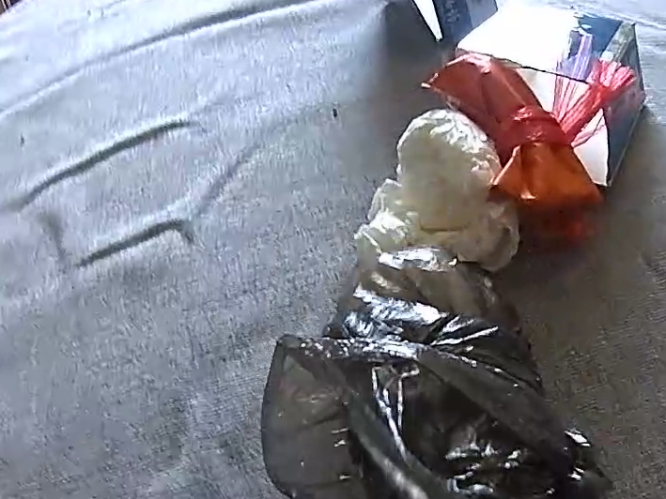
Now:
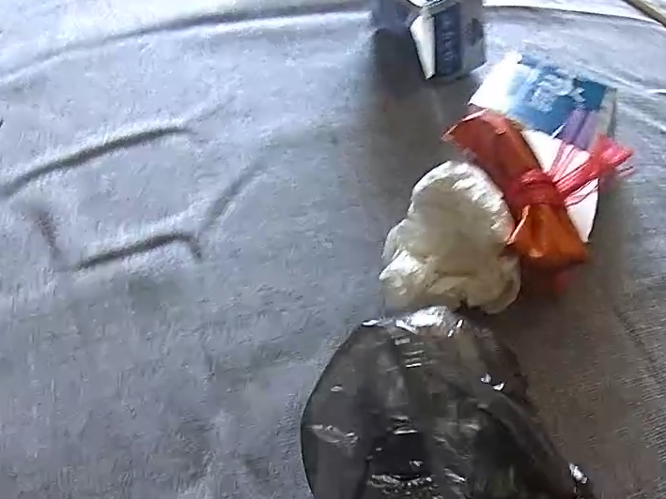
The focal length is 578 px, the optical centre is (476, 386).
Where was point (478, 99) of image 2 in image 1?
[467, 44]
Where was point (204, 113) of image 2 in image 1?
[208, 105]
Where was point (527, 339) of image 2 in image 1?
[536, 296]
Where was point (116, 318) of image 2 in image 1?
[110, 309]
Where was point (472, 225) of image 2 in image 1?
[453, 172]
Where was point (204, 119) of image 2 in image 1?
[208, 110]
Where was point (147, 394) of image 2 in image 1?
[134, 379]
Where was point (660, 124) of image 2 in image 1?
out of view
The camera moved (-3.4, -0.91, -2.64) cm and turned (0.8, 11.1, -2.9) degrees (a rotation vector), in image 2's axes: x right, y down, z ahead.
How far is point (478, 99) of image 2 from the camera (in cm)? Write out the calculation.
Same point in image 1: (467, 44)
Lens distortion: too large to triangulate
Depth ≈ 21.0 cm
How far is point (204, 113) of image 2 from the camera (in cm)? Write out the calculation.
Same point in image 1: (208, 105)
Lens distortion: too large to triangulate
Depth ≈ 23.1 cm
